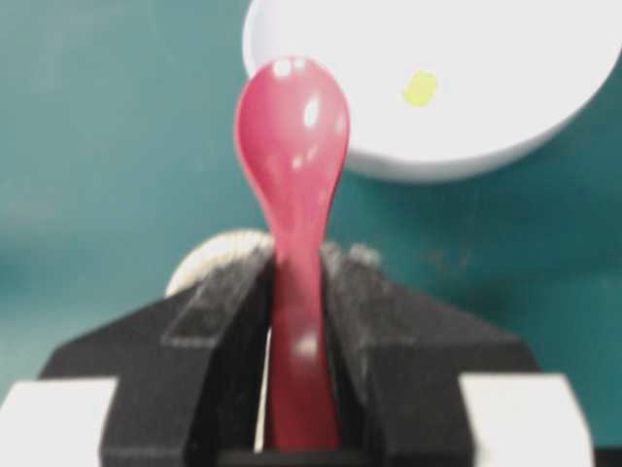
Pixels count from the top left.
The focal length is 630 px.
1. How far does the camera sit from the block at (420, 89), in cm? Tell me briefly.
Looks like 30.4 centimeters.
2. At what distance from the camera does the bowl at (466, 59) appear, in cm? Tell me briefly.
About 31.8 centimeters.
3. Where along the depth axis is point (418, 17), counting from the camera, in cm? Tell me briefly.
32.6 centimeters from the camera.
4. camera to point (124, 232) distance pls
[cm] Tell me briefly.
The camera is 31.0 centimeters from point (124, 232).
